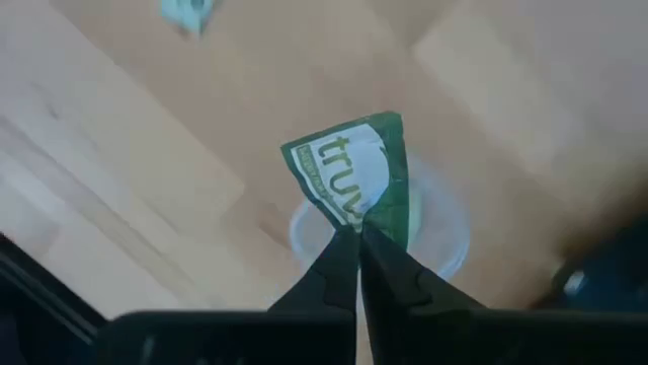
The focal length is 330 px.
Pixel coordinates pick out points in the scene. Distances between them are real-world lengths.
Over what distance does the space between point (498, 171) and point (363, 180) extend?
139mm

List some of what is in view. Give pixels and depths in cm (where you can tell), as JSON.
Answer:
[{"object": "green-and-white packet", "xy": [353, 173], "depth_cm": 11.2}, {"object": "clear bin", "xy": [444, 238]}]

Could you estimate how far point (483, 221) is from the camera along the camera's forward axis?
22.0cm

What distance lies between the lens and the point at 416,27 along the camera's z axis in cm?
19.6

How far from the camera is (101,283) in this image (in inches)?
11.06

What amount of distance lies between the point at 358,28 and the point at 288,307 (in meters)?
0.187

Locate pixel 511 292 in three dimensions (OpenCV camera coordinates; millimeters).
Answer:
(132, 78, 229)

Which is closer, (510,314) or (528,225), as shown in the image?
(510,314)

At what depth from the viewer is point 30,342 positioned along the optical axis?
307 mm

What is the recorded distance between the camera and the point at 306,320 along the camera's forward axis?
34 mm

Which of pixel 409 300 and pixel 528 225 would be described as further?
pixel 528 225

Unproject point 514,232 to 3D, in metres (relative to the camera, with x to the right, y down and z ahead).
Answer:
(0.128, 0.034, 0.219)

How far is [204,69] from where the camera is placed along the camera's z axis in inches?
8.70

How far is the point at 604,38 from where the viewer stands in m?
0.183

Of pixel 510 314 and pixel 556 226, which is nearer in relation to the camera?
pixel 510 314

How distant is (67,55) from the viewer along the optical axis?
0.232 m

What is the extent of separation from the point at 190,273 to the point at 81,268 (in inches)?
3.99
